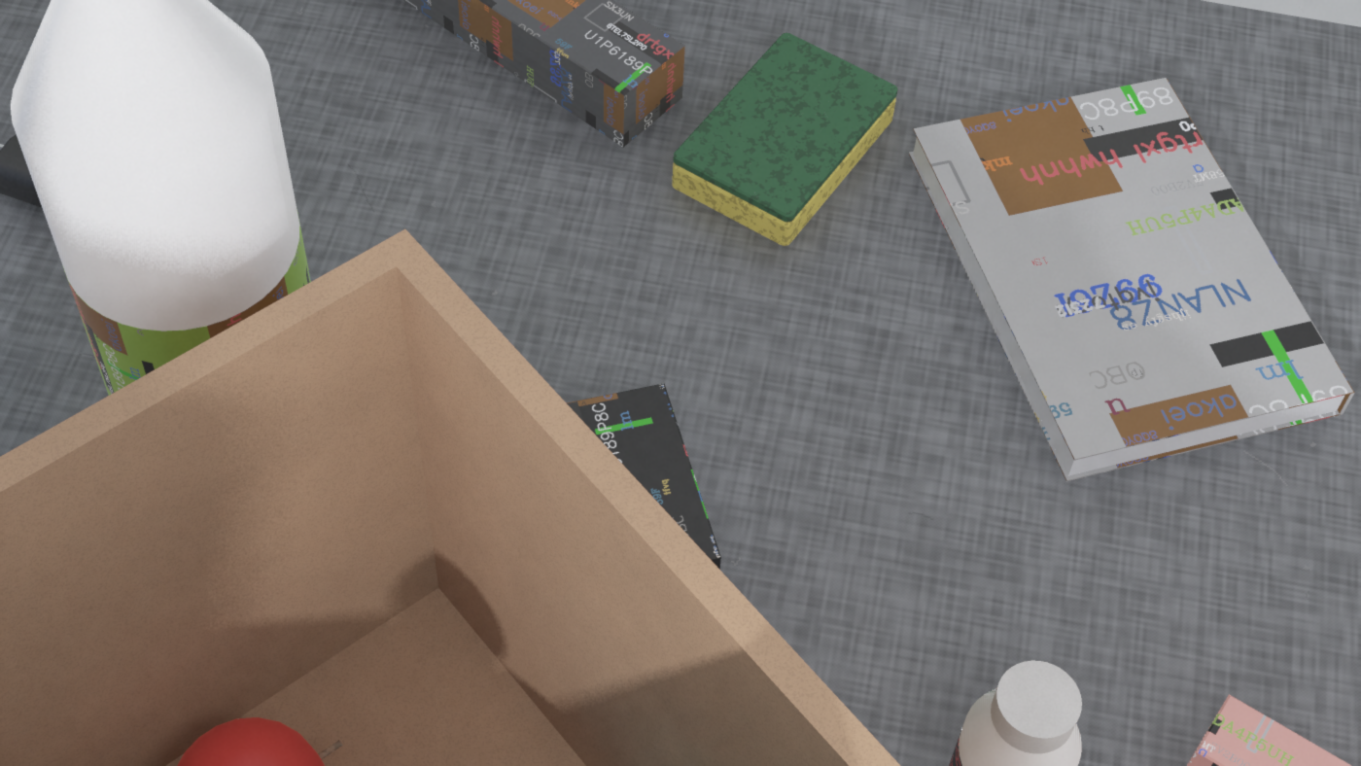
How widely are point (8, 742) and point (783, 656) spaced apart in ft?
0.969

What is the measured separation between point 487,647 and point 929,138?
1.121 ft

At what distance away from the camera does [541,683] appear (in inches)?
30.37

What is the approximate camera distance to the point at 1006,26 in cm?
103.5

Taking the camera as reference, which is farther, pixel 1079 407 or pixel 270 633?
pixel 1079 407

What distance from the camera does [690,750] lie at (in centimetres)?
66.2

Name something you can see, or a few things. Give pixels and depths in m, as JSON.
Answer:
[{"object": "sponge", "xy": [784, 138], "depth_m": 0.950}]

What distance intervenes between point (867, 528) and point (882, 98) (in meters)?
0.234

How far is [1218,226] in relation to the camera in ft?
3.072

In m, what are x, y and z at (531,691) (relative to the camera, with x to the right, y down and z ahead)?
(-0.060, 0.125, 0.791)

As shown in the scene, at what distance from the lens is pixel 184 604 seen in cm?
70.4

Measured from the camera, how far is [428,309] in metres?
0.645

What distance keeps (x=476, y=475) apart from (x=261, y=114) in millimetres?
146

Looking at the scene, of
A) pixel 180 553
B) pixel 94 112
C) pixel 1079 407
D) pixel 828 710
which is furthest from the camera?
pixel 1079 407

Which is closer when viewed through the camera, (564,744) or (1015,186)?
(564,744)

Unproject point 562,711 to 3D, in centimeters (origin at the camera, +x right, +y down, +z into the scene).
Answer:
(-4.6, 12.9, 76.8)

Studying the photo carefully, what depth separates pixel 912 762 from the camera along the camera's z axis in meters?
0.791

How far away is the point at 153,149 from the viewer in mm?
642
